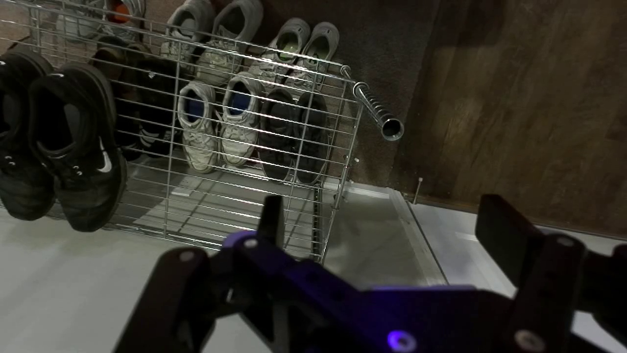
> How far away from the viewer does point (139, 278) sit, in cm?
Estimated at 65.1 cm.
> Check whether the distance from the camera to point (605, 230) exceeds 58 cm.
Yes.
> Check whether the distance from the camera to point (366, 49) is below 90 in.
Yes.
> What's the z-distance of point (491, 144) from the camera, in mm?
I'd say 1220 mm.
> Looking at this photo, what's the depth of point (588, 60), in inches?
Its depth is about 42.9 in.
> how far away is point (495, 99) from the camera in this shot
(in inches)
I'd estimate 45.6 in.
